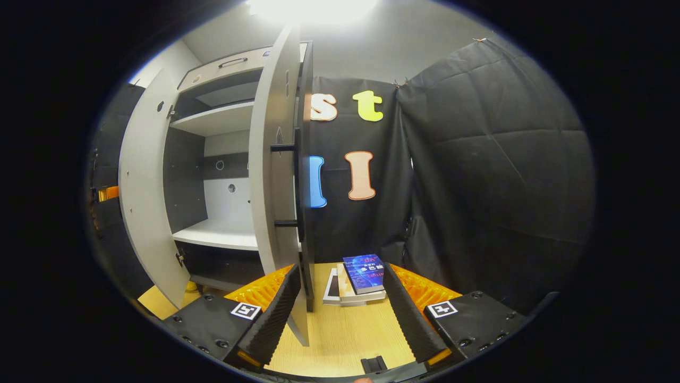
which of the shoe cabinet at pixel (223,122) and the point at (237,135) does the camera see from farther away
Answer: The point at (237,135)
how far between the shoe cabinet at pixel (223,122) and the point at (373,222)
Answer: 99.1 centimeters
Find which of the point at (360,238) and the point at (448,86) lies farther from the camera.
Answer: The point at (360,238)
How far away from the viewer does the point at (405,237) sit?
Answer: 101.9 centimeters
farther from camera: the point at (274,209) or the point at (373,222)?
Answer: The point at (373,222)
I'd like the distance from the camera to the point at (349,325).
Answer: 42.1 centimeters
